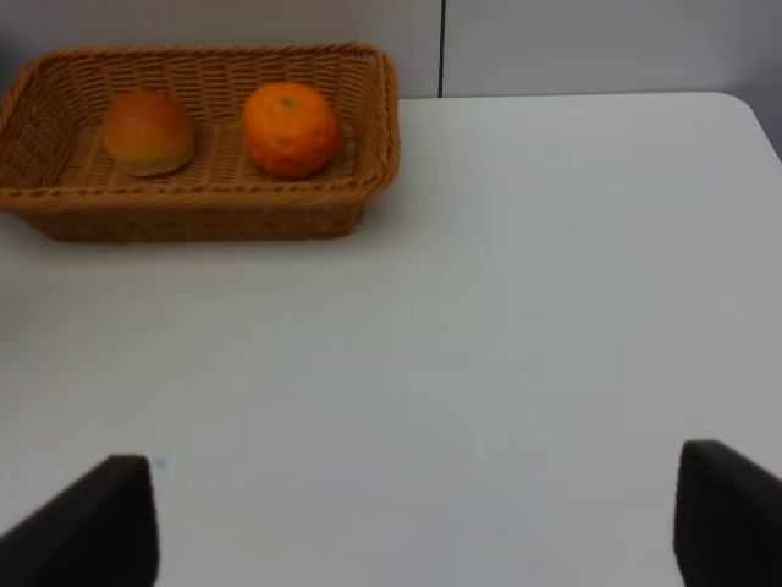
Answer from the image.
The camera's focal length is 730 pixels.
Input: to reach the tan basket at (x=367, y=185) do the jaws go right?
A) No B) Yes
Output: A
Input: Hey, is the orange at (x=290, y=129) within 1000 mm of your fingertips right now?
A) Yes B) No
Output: A
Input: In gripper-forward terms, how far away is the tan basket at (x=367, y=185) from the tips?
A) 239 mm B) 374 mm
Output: B
